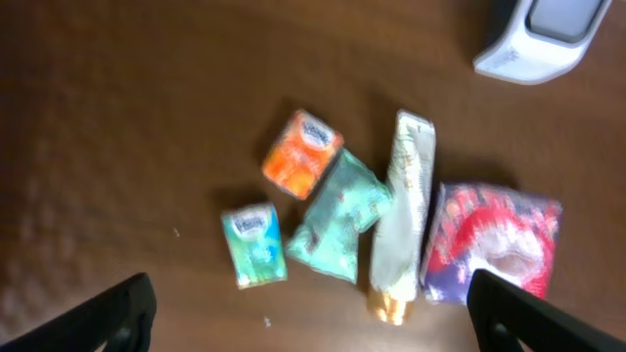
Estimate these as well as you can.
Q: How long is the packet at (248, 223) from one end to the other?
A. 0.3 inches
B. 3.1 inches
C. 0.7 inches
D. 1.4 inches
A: B.
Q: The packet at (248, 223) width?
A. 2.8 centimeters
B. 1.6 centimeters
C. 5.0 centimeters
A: C.
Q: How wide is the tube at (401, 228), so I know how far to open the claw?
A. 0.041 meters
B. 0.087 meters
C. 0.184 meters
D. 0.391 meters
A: A.
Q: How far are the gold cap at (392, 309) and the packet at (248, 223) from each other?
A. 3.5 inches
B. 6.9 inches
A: B.
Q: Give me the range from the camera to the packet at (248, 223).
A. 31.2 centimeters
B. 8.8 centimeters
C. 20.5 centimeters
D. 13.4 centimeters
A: A.
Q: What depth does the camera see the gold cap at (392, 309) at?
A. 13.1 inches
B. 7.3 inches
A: A.
